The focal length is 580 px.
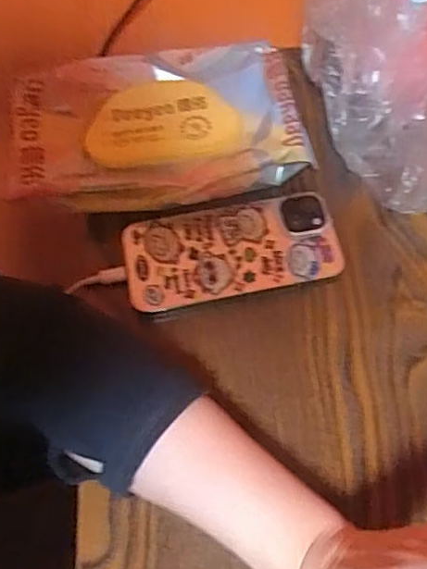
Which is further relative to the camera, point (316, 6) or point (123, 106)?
point (123, 106)

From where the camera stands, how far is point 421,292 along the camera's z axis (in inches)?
15.63

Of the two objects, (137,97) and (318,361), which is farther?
(137,97)

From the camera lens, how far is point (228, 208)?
42.3cm

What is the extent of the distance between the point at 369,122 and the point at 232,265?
14.6 centimetres

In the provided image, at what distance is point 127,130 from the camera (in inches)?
17.00

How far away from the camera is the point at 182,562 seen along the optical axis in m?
0.32

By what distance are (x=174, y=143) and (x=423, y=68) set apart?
189 mm

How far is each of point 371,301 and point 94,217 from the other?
21.2 centimetres

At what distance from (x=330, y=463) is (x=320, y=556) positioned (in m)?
0.08

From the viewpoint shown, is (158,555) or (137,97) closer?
(158,555)

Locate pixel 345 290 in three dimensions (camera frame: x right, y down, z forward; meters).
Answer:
(0.094, 0.005, 0.400)

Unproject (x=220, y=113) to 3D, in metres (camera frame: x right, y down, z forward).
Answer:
(0.006, -0.128, 0.439)

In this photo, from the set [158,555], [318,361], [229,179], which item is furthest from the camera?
[229,179]

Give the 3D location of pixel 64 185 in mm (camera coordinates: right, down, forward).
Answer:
(-103, -69, 415)

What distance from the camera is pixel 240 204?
425 millimetres

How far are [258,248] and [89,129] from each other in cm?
15.4

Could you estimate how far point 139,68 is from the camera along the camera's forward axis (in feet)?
1.52

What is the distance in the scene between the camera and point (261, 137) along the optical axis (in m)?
0.42

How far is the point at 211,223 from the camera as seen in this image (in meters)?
0.42

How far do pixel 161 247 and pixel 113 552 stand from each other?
0.655ft

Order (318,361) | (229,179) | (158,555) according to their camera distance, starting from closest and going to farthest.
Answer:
(158,555) → (318,361) → (229,179)

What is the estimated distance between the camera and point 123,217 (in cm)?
43.2
